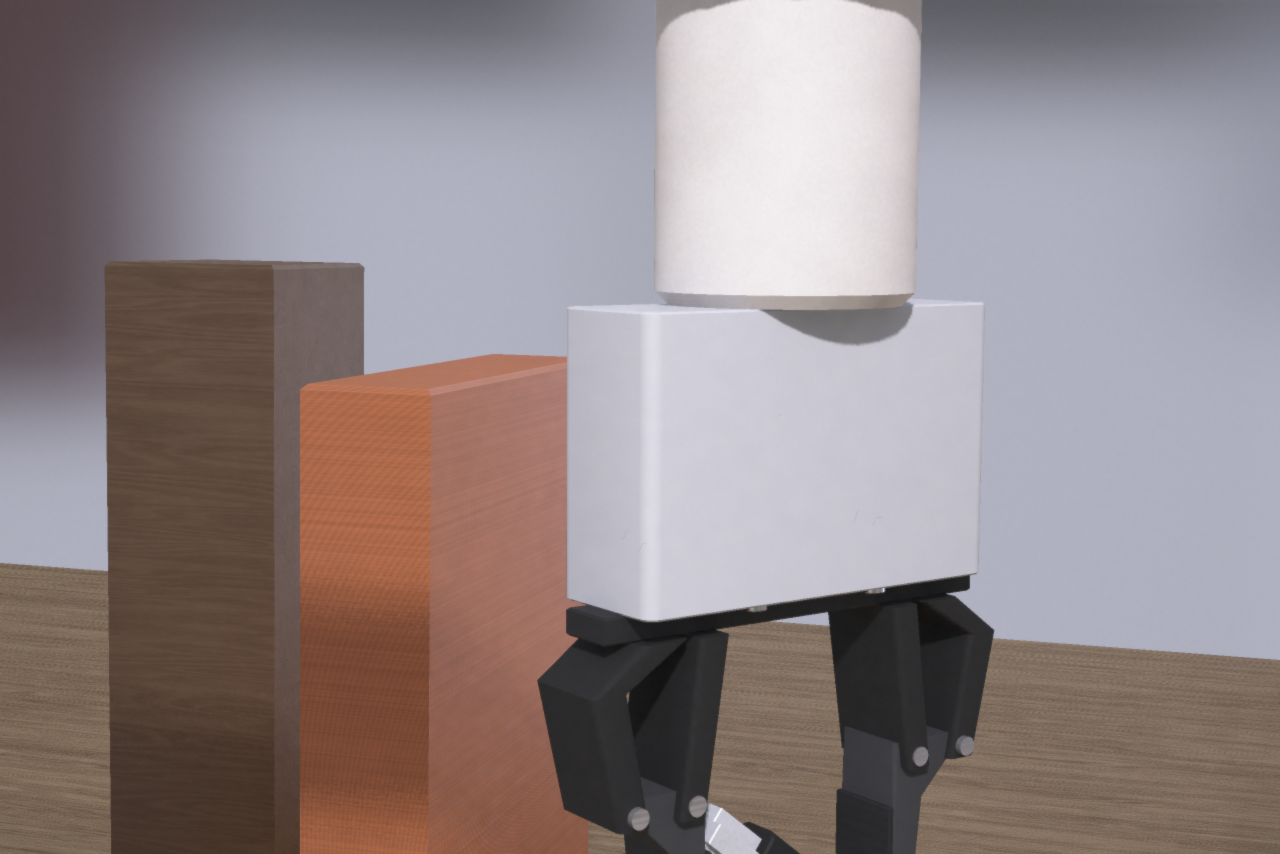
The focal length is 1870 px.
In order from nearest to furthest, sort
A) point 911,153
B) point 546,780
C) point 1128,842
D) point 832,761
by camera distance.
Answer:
point 911,153 → point 546,780 → point 1128,842 → point 832,761

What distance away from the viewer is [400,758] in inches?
51.42

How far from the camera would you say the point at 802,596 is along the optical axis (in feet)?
1.315

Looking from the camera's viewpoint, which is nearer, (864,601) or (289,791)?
(864,601)

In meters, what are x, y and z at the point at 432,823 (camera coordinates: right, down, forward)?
(-0.146, 0.278, 1.313)

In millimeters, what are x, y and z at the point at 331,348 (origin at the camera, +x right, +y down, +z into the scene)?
(-308, -78, 1868)

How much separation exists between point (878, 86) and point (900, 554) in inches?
4.10

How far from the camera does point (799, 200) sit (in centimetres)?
38.1

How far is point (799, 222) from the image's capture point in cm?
38.1

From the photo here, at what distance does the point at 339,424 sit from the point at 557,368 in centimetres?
28.2

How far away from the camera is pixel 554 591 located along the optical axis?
1.552 m

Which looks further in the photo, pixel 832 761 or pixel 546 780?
pixel 832 761

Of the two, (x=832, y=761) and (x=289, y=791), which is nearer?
(x=289, y=791)

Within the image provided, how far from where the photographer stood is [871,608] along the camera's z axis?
1.408 ft

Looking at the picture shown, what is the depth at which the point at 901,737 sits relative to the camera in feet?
1.412

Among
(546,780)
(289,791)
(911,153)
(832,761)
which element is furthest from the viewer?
(832,761)

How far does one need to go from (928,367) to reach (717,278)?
5.9 cm

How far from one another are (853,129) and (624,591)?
0.346ft

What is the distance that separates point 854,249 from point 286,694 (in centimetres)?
150.3

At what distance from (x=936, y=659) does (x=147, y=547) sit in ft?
4.808

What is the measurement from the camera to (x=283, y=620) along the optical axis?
5.885 feet

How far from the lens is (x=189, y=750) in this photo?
181.4 centimetres

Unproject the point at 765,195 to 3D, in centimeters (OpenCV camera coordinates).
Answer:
(2.6, -4.7, 38.1)
